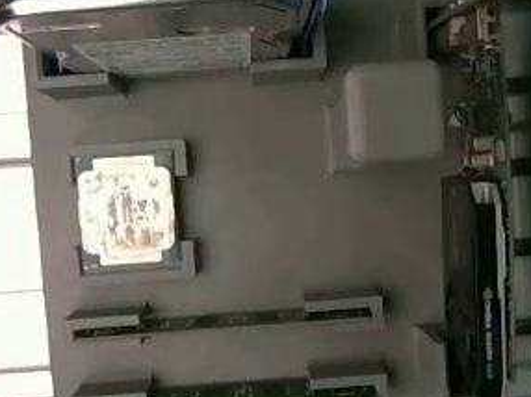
How much is the width of the square silver processor chip at 123,190?
Answer: 4.2 centimeters, roughly.
Could you estimate how far the square silver processor chip at 123,190 is from the camera?
Answer: 33.3 centimeters, roughly.
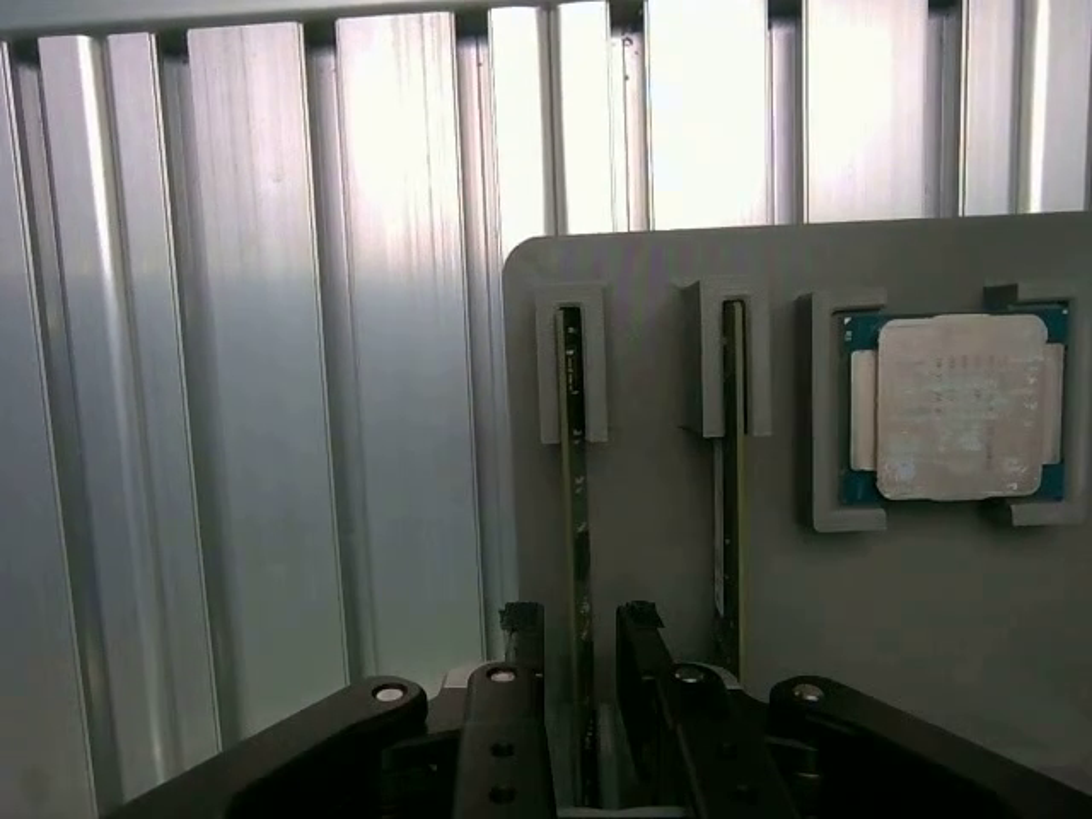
Could you estimate how far the grey holder at 703,297 is from the camera?
Answer: 14.7 centimeters, roughly.
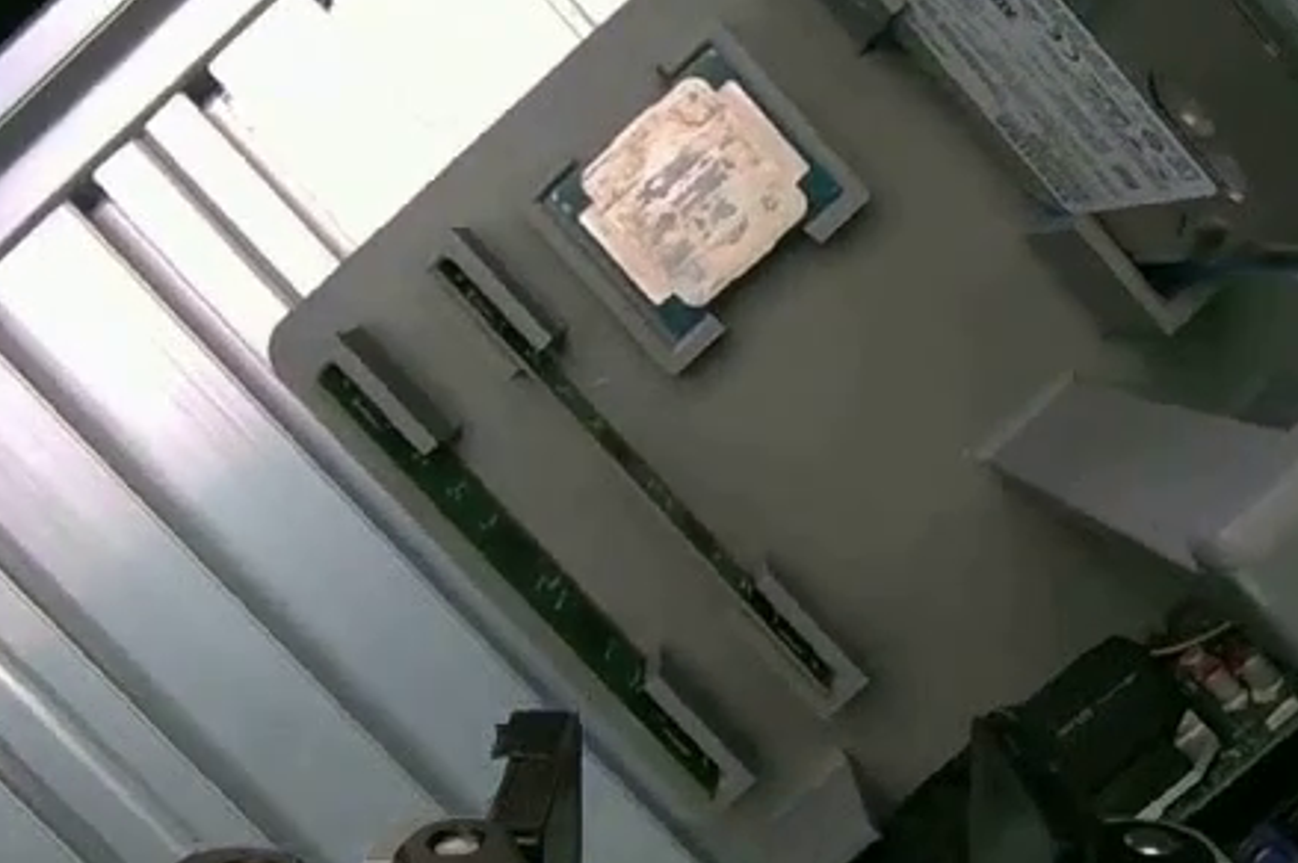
Could you estimate how far the square silver processor chip at 696,193 is from the camera?
Answer: 27.2 centimeters, roughly.
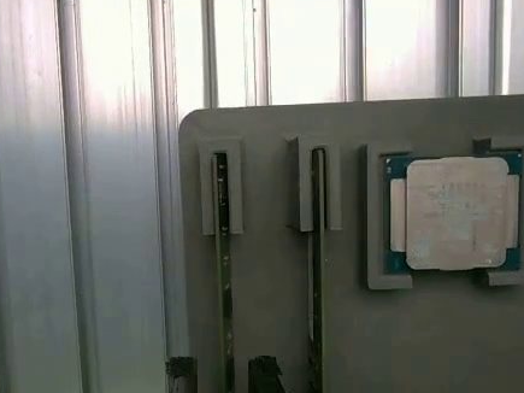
Could you estimate how far the square silver processor chip at 457,199 is from the camera?
Answer: 17.9 centimeters, roughly.
